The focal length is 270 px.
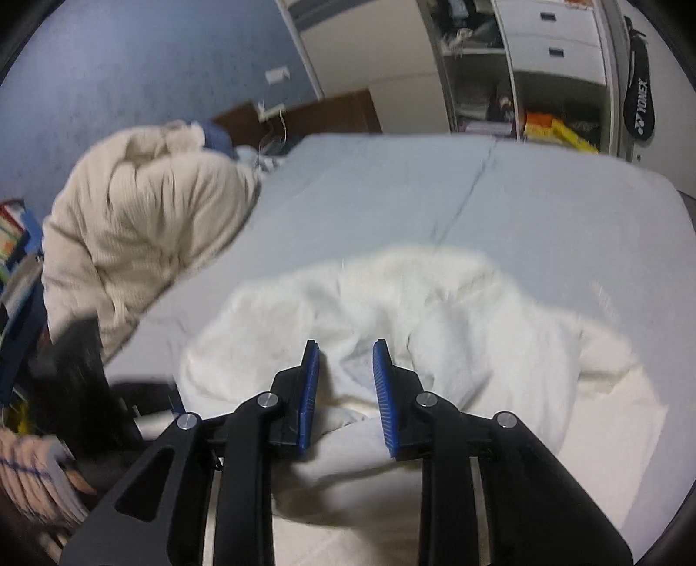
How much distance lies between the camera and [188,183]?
0.608 metres

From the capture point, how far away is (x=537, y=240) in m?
0.360

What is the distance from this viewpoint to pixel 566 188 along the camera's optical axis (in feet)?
1.335

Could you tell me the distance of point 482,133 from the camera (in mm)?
1211

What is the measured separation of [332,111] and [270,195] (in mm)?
518

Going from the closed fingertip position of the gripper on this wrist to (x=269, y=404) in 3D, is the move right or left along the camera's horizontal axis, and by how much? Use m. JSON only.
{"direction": "left", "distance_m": 0.025}

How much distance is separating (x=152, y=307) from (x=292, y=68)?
1681 mm

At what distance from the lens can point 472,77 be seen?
113.2cm

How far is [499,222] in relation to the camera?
1.387 feet

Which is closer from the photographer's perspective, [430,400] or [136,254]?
[430,400]

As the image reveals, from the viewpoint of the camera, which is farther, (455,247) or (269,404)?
(455,247)

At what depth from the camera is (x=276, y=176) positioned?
1015 millimetres

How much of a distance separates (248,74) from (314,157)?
0.921 m

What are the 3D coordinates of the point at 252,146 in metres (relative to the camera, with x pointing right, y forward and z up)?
(-0.538, 1.315, 0.773)

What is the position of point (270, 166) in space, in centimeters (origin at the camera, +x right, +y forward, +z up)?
(-35.4, 113.1, 54.3)

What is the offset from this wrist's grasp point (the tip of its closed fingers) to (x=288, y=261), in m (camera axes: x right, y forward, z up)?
(-0.125, 0.428, 0.081)

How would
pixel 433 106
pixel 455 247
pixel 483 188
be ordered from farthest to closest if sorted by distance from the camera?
pixel 433 106, pixel 483 188, pixel 455 247

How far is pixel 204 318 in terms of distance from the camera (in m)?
0.515

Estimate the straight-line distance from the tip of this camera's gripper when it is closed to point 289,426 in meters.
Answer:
0.061

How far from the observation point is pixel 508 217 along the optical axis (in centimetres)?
42.0

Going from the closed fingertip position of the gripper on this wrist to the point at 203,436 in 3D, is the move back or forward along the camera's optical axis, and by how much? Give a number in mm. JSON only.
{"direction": "back", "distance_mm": 67}

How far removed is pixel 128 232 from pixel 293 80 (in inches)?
59.55

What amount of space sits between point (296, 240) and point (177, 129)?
2.359 feet

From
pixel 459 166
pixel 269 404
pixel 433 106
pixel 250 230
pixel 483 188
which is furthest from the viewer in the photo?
pixel 433 106

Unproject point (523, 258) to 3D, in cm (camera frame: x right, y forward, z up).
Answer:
(27.5, 35.0, 3.8)

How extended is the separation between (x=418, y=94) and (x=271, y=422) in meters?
1.554

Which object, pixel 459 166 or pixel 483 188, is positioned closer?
pixel 483 188
